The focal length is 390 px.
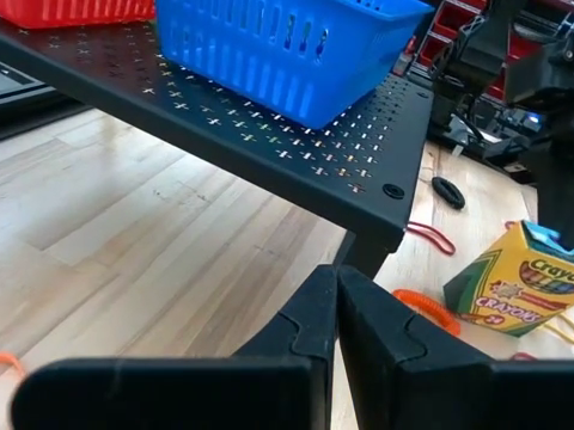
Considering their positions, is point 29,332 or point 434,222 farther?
point 434,222

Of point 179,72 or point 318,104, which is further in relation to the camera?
point 179,72

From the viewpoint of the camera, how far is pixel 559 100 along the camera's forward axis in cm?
27.2

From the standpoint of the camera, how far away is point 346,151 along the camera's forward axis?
0.177m

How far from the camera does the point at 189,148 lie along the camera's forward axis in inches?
6.13

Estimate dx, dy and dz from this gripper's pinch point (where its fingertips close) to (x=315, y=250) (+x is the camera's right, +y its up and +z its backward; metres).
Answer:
(0.010, -0.010, -0.223)

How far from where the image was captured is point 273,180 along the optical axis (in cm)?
14.9

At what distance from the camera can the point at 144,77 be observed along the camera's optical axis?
17.4 cm

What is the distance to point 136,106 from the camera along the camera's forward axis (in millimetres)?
156

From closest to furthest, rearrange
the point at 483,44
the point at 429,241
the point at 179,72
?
the point at 179,72, the point at 429,241, the point at 483,44

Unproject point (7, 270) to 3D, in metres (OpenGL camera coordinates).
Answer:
(-0.166, -0.033, -0.234)

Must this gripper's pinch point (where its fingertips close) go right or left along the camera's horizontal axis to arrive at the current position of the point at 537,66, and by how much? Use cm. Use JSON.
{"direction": "right", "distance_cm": 16.2}

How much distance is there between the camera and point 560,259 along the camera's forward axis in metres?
0.253

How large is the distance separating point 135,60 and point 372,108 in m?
0.134

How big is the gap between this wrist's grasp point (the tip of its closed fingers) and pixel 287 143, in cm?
7.6

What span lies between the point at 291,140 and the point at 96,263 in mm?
166

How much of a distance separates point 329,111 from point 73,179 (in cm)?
23.5

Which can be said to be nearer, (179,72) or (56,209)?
(179,72)

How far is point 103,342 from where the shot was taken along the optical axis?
0.711ft

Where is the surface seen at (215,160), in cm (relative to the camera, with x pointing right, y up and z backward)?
(-2.8, 2.1, -15.4)

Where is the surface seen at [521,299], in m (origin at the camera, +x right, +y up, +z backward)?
(0.179, -0.064, -0.285)

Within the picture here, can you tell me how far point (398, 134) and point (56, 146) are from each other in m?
0.289

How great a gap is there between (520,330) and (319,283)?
299 mm

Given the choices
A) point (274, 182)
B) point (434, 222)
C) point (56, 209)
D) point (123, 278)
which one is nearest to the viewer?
point (274, 182)

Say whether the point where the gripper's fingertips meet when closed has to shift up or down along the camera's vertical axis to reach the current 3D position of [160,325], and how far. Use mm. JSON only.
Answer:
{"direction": "down", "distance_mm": 47}

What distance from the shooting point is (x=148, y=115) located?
155mm

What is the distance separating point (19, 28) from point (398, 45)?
7.49 inches
